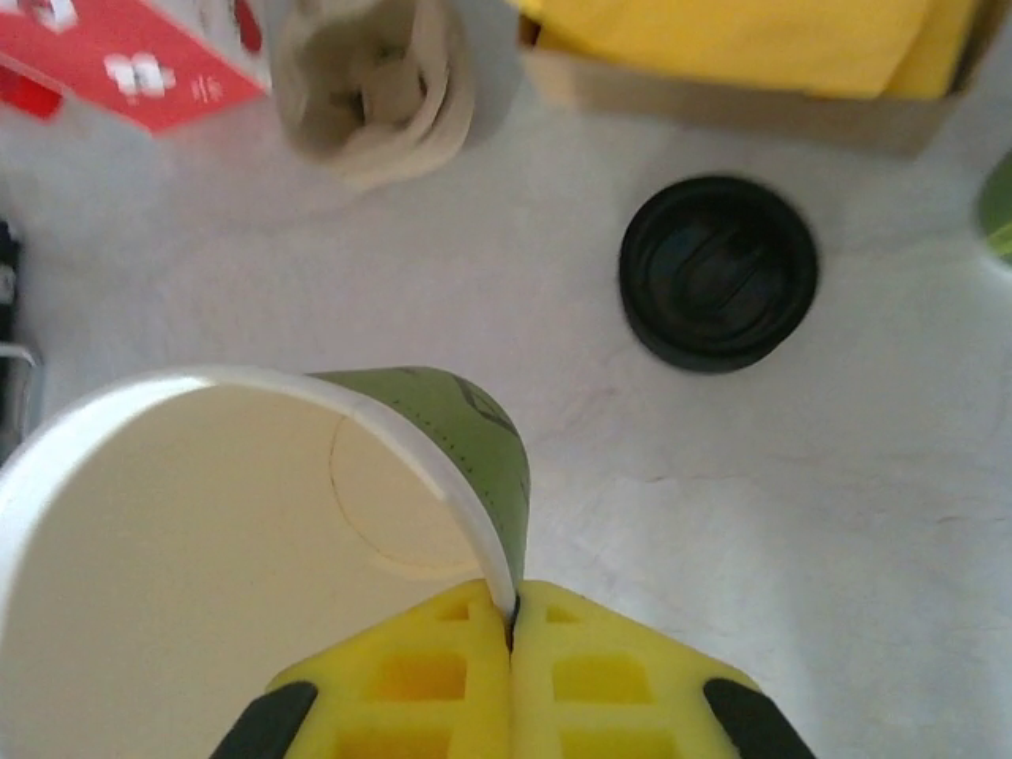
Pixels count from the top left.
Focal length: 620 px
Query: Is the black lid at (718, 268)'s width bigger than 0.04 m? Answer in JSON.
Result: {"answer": true}
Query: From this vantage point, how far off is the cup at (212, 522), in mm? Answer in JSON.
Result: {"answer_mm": 131}
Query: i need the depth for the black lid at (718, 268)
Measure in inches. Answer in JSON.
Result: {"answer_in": 12.2}
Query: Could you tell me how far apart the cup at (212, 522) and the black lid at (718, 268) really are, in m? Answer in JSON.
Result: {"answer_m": 0.261}
